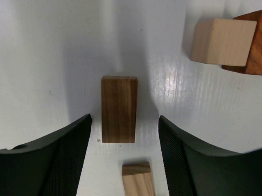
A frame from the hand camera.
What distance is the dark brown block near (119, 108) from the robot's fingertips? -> 18 mm
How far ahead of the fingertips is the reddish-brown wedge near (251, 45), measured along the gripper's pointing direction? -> 17 mm
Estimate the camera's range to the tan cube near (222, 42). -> 106 mm
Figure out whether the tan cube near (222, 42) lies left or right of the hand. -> right
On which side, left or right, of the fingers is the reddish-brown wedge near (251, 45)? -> right
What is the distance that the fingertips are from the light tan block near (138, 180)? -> 66 mm
